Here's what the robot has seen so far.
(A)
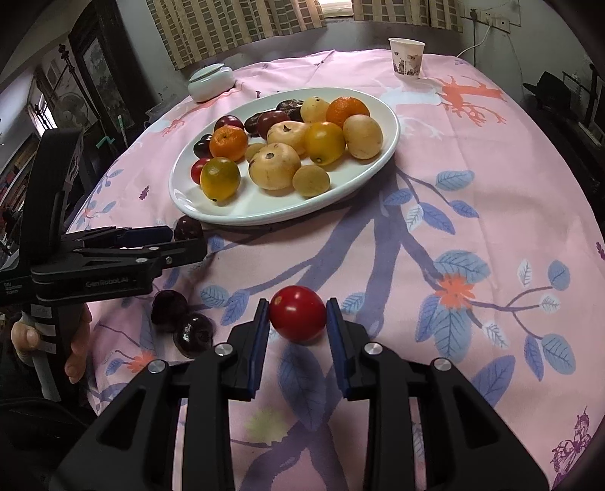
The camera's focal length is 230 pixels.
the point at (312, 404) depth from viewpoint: 0.110 m
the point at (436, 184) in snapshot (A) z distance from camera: 0.171 m
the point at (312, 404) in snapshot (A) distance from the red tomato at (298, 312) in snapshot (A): 0.058 m
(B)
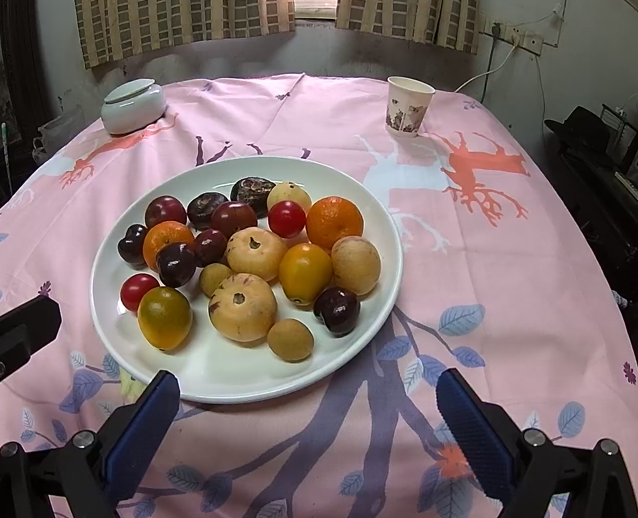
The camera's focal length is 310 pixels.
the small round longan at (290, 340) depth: 0.185 m
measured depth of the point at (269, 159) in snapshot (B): 0.318 m
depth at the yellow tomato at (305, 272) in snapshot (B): 0.208 m
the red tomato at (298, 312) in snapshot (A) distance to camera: 0.109 m
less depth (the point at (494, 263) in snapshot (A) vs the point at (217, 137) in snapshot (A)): The point at (494, 263) in snapshot (A)
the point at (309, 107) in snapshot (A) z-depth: 0.229 m
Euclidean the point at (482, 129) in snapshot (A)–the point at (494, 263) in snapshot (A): 0.197 m
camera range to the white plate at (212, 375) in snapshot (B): 0.184 m
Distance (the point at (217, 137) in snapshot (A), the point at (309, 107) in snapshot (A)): 0.107 m
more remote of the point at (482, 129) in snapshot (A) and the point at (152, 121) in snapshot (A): The point at (152, 121) in snapshot (A)
